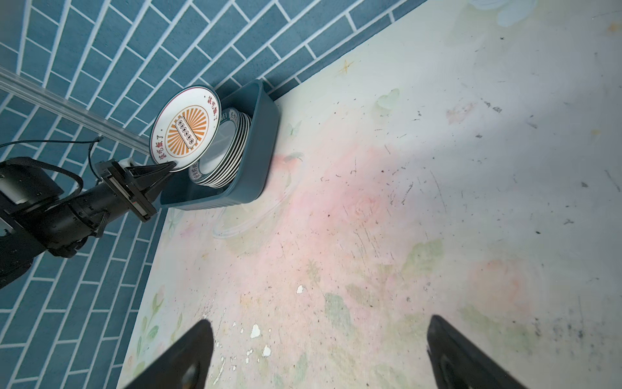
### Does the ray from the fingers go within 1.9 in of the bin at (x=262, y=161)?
No

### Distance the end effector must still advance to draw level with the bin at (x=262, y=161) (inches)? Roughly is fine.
Around 14 in

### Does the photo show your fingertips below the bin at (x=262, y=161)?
Yes

